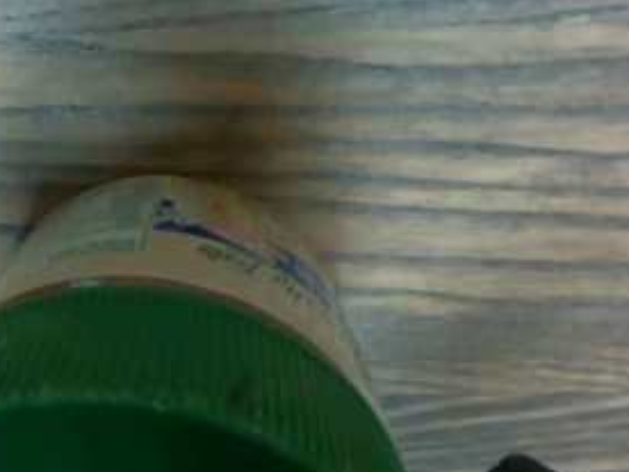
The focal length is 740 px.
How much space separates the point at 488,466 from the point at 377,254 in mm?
53

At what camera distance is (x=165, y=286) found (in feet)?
0.27

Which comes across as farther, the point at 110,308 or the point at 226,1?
the point at 226,1

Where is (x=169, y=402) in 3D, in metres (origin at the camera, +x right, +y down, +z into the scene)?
(-0.012, 0.014, 0.061)

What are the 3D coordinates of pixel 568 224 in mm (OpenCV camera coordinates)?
(47, -2, 149)

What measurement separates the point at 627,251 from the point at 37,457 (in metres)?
0.12

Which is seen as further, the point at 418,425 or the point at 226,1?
the point at 418,425

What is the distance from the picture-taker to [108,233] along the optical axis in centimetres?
9.9

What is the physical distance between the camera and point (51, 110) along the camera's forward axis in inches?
5.13

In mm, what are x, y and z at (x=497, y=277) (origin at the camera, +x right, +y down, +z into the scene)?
(34, 8, 151)

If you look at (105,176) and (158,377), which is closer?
(158,377)

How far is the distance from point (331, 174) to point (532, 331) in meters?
0.05

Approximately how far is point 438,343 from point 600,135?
0.05 metres

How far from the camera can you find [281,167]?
0.14 meters

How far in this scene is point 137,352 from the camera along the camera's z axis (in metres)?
0.07

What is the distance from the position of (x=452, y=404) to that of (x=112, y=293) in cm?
9.7

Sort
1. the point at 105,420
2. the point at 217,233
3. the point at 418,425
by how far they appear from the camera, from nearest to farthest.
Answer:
the point at 105,420
the point at 217,233
the point at 418,425

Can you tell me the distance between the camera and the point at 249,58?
0.13m

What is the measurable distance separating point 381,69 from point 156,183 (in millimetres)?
46

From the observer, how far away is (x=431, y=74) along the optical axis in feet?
0.45

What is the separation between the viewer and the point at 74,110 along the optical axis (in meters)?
0.13

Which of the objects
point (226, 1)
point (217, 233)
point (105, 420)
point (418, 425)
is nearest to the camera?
point (105, 420)

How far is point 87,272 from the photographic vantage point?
0.276 feet
